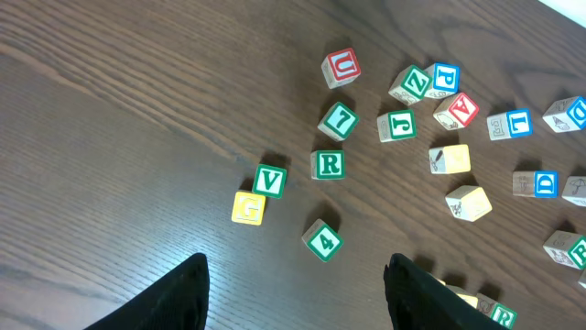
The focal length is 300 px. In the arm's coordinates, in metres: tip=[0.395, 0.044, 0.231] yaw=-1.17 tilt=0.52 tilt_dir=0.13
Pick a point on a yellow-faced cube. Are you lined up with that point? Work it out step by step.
Yellow-faced cube: at (247, 211)
Going straight down, the gripper lands at: (262, 207)
Offset right in the picture ~ -0.015 m
Offset up in the picture ~ -0.004 m
Picture right, in the arm's axes = (cos(yaw), sin(yaw)) = (cos(-1.17), sin(-1.17)) = (0.390, -0.921)
Picture up, in the arm's axes = (-sin(yaw), cos(yaw)) = (0.921, 0.390)
Move = offset right * picture right + offset up * picture up = -0.015 * (0.390, -0.921) + (-0.004) * (0.921, 0.390) = (-0.010, 0.012) m
Goal = tip + move = (0.395, 0.044) + (-0.010, 0.012) = (0.385, 0.056) m
Length of the move = sqrt((-0.010)**2 + 0.012**2) = 0.016 m
Lined up (within 0.02 m)? 0.016 < 0.02, so yes
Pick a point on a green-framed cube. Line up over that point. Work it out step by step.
Green-framed cube: at (271, 175)
Going straight down, the gripper lands at: (262, 207)
Offset right in the picture ~ 0.009 m
Offset up in the picture ~ 0.033 m
Picture right, in the arm's axes = (cos(yaw), sin(yaw)) = (cos(-1.17), sin(-1.17)) = (0.390, -0.921)
Picture up, in the arm's axes = (-sin(yaw), cos(yaw)) = (0.921, 0.390)
Move = offset right * picture right + offset up * picture up = 0.009 * (0.390, -0.921) + 0.033 * (0.921, 0.390) = (0.034, 0.005) m
Goal = tip + move = (0.395, 0.044) + (0.034, 0.005) = (0.429, 0.049) m
Length of the move = sqrt(0.034**2 + 0.005**2) = 0.034 m
Lined up before the move (within 0.02 m)? 0.034 >= 0.02, so no
